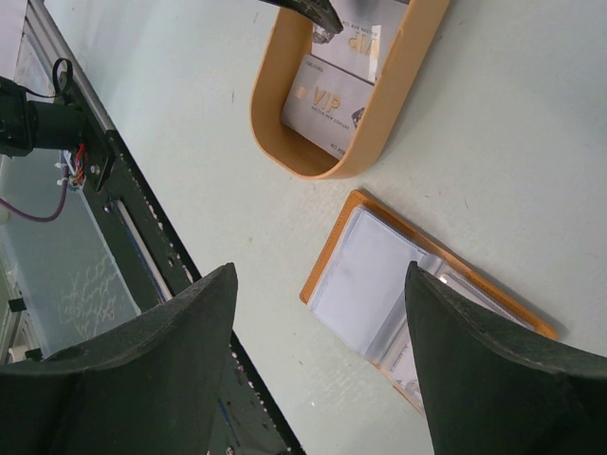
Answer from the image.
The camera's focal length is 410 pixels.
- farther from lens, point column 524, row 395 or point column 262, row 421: point column 262, row 421
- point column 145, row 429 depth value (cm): 7.4
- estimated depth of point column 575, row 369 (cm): 6.0
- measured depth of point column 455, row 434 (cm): 9.2
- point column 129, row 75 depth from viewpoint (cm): 51.2
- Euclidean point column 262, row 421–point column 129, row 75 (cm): 42.9
